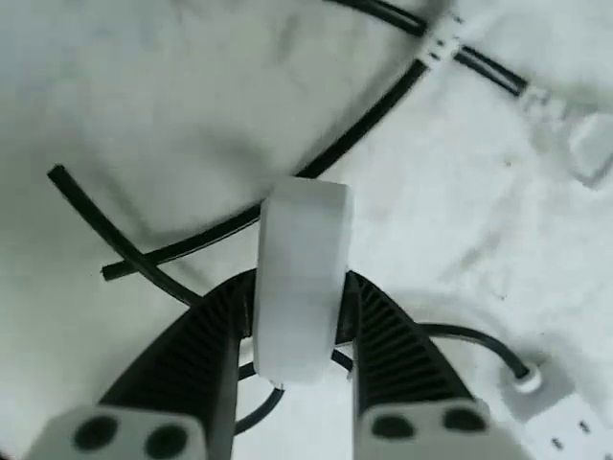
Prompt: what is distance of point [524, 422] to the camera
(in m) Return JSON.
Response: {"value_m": 0.166}

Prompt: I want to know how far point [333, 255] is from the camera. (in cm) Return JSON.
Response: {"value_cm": 11.4}

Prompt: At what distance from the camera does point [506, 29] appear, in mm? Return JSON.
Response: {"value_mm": 132}

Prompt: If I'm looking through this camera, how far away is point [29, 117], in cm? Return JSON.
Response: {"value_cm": 13.7}

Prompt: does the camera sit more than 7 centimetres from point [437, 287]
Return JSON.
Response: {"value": true}

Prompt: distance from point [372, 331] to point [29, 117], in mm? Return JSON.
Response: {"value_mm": 125}

